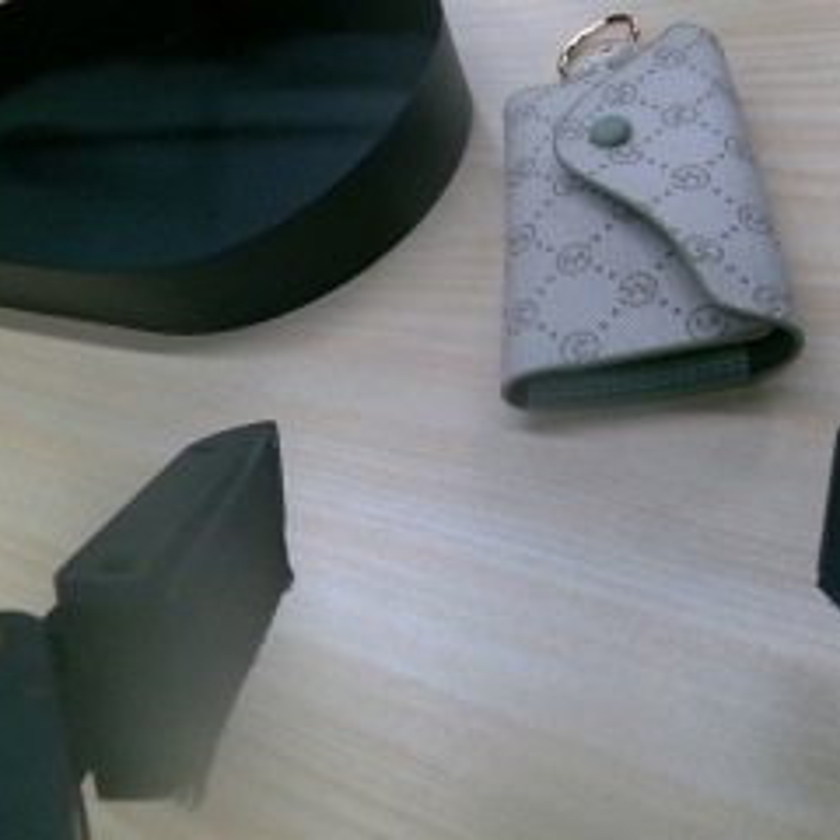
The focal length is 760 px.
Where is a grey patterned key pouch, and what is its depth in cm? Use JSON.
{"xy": [649, 316], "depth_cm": 16.3}
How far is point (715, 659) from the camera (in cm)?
14.2
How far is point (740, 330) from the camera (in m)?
0.156
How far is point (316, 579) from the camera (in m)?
0.175
